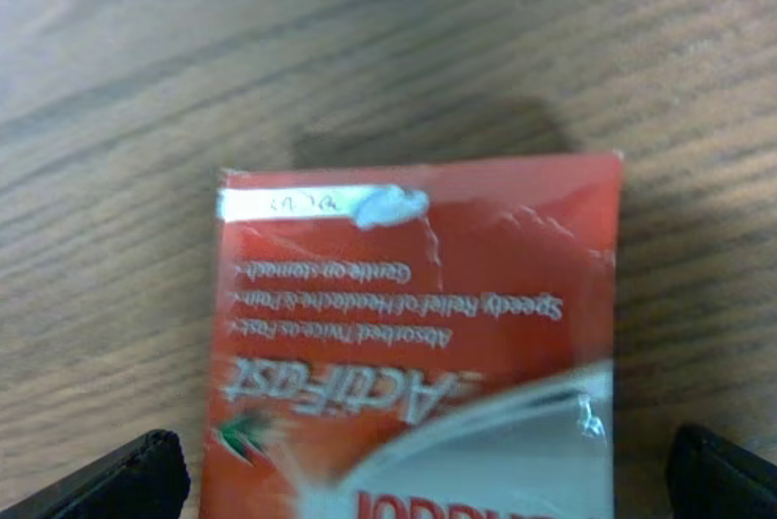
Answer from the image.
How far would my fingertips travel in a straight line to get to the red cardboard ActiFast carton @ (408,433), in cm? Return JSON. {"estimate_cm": 1.7}
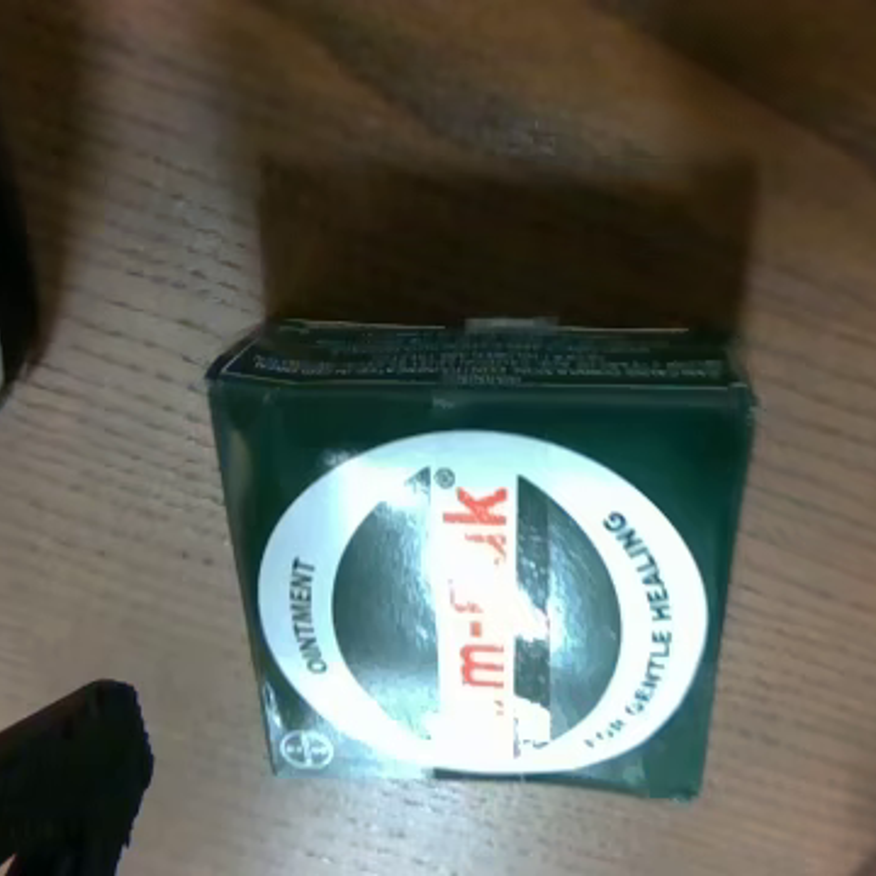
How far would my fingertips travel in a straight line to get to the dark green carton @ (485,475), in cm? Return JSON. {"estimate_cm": 3.1}
